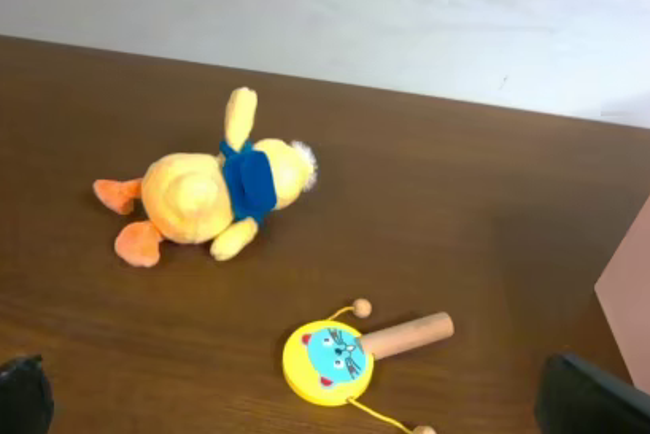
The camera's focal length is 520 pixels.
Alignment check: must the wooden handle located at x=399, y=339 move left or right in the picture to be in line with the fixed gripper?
Left.
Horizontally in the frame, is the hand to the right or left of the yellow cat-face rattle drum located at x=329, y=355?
Left.
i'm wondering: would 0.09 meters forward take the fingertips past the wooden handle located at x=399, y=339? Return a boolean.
False
